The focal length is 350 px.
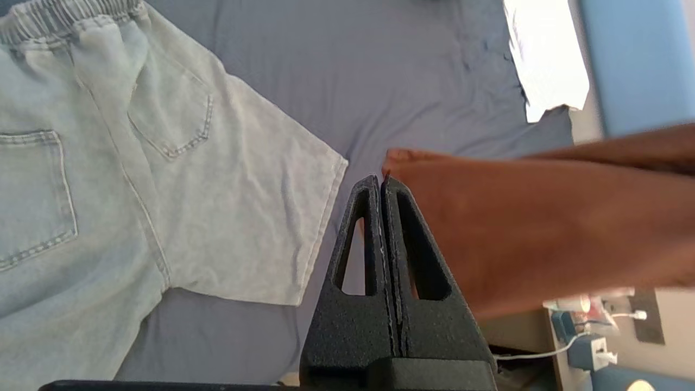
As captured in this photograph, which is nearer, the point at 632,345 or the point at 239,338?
the point at 239,338

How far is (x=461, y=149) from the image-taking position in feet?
3.283

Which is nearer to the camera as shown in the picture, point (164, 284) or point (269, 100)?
point (164, 284)

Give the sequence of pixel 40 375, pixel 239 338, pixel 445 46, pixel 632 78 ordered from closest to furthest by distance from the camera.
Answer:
pixel 40 375
pixel 239 338
pixel 445 46
pixel 632 78

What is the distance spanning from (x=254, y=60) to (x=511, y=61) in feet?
3.392

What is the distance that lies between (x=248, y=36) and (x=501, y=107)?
2.942 feet

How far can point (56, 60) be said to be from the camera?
1.278 feet

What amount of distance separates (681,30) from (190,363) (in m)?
1.896

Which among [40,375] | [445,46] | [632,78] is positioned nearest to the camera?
[40,375]

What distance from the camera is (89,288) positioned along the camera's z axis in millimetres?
391

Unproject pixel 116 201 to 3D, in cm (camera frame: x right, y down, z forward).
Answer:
(-28.2, 0.2, 42.5)

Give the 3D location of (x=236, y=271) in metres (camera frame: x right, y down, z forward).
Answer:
(-0.167, 0.107, 0.527)

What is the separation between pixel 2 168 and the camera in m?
0.368

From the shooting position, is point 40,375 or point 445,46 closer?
point 40,375

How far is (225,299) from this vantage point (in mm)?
516

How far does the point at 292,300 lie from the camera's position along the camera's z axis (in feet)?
1.882

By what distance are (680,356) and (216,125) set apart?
1.709 metres

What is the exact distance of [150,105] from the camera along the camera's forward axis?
0.457 meters

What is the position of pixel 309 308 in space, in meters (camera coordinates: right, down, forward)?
(-0.063, 0.183, 0.588)

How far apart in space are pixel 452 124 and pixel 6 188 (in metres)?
0.931

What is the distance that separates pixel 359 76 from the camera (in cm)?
77.2

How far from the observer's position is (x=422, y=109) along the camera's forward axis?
2.988ft

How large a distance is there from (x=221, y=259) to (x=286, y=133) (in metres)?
0.243
